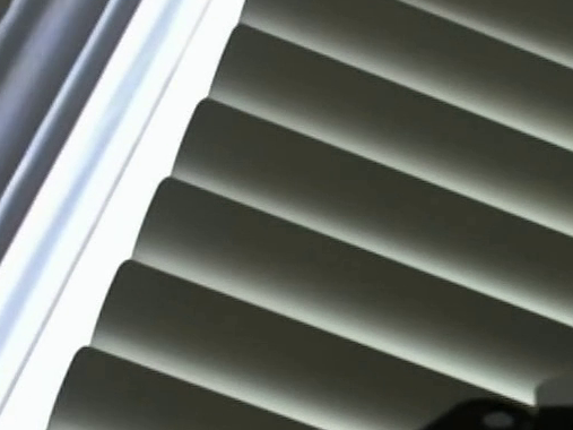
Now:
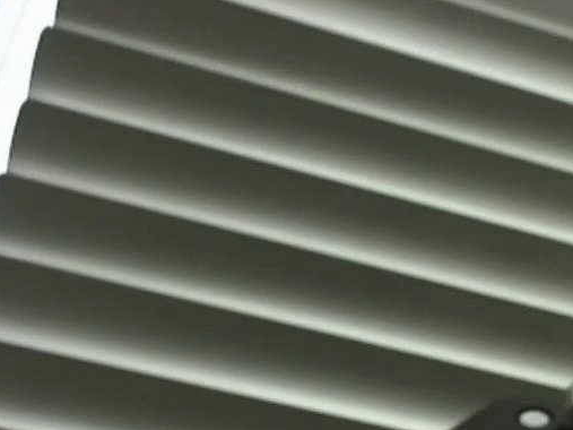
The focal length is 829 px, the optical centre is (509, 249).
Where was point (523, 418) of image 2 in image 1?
on the gripper
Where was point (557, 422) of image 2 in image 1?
on the gripper
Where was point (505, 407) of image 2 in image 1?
on the gripper
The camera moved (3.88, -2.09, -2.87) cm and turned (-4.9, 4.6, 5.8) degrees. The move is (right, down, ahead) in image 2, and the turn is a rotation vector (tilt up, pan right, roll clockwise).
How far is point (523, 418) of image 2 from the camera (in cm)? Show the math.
In image 1: it moves with the camera, so can't triangulate
Depth by eye ≈ 12.0 cm
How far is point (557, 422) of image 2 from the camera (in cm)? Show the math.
In image 1: it moves with the camera, so can't triangulate
Depth by eye ≈ 12.1 cm
